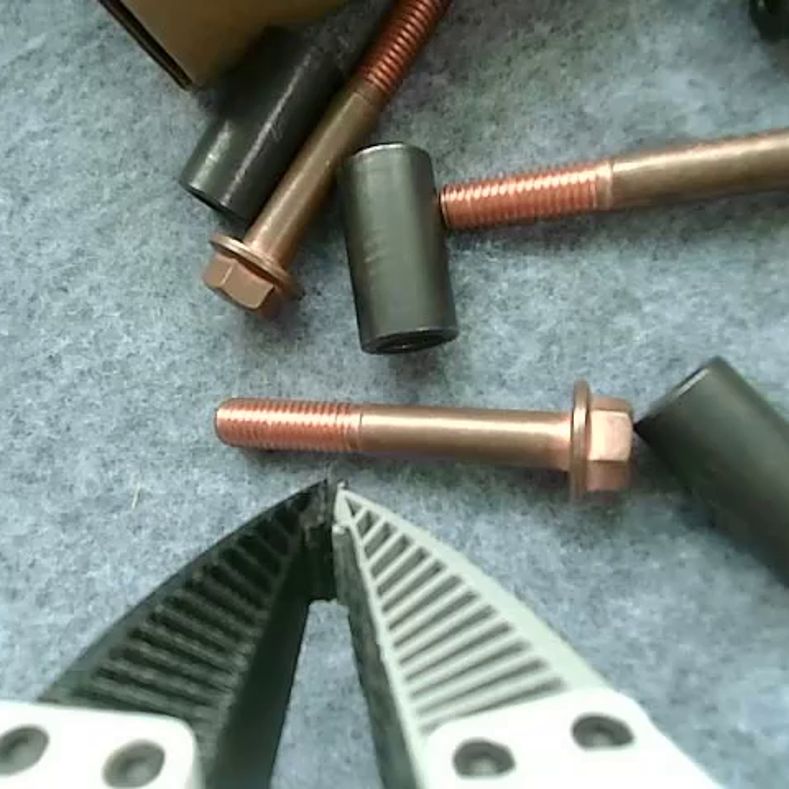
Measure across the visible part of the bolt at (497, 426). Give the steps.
Actual span ~ 6.2 cm
Opposite edges: (290, 399), (632, 444)
Span in pixels = sqrt((632 - 290)**2 + (444 - 399)**2) = 345 px
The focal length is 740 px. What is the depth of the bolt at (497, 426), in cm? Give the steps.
Distance from the camera = focal length * actual span / span in pixels = 740 * 6.2 / 345 = 13.3 cm
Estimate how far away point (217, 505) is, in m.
0.149
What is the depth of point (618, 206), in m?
0.130
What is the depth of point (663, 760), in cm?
6.9
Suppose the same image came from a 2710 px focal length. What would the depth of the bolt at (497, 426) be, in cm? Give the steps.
Distance from the camera = focal length * actual span / span in pixels = 2710 * 6.2 / 345 = 48.7 cm
